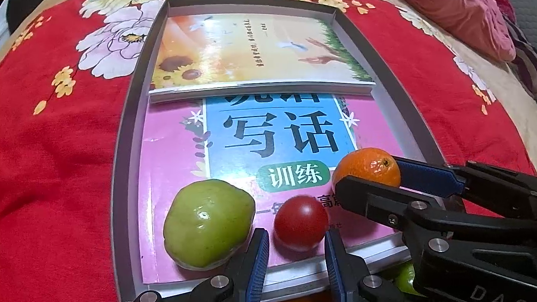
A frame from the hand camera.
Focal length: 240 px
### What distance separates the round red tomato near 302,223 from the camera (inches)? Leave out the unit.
4.5

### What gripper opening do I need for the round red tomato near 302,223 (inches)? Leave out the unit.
1.1

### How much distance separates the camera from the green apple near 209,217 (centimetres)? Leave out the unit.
9.9

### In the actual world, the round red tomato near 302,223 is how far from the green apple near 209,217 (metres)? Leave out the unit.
0.044

